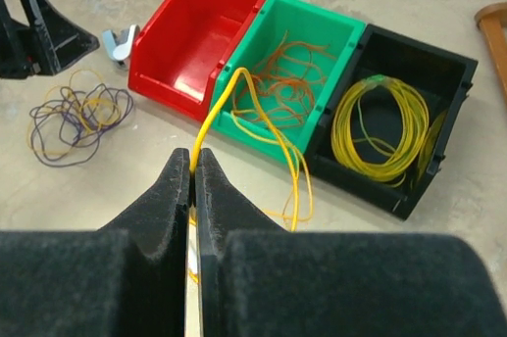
What would you say the width of the black bin is in cm? roughly 11.7 cm
What's your best estimate of how long the black bin is in cm? roughly 18.1 cm
depth from camera for the black bin
Report lengths in cm. roughly 49.2 cm
